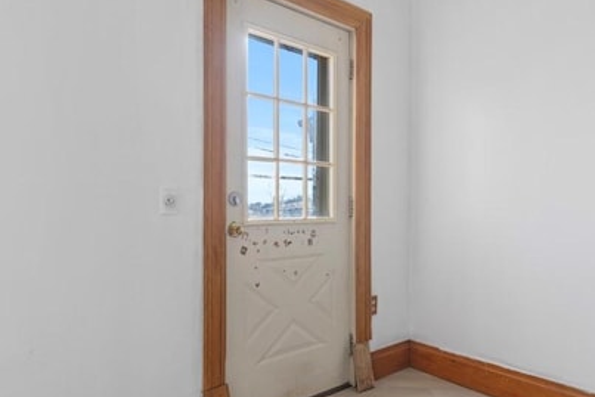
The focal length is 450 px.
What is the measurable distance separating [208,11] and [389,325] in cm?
205

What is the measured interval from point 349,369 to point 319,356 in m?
0.26

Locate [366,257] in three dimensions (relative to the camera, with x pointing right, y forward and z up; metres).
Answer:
(0.42, 2.65, -0.35)

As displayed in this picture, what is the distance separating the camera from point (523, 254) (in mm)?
2341

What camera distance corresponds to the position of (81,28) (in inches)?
66.0

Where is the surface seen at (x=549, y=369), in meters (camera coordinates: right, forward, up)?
(1.29, 2.21, -0.87)

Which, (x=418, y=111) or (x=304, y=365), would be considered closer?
(x=304, y=365)

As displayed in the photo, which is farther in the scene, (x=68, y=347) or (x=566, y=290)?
(x=566, y=290)

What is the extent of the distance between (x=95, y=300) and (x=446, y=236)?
196 centimetres

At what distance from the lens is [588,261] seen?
6.84 ft

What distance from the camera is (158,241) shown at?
1.85 m

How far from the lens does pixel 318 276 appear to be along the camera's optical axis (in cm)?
248

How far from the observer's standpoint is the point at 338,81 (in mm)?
2583

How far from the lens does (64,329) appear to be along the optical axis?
1631mm

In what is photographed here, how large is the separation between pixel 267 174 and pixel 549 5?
66.3 inches

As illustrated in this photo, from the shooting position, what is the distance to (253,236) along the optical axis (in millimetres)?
2213

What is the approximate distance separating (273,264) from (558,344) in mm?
1491

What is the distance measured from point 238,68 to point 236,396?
155 cm

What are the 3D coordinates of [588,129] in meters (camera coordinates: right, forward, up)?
(1.40, 2.09, 0.33)

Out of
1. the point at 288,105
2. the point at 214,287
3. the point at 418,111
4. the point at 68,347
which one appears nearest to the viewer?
the point at 68,347

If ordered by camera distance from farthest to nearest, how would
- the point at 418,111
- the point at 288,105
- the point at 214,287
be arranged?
1. the point at 418,111
2. the point at 288,105
3. the point at 214,287

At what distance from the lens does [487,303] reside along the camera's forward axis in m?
2.49
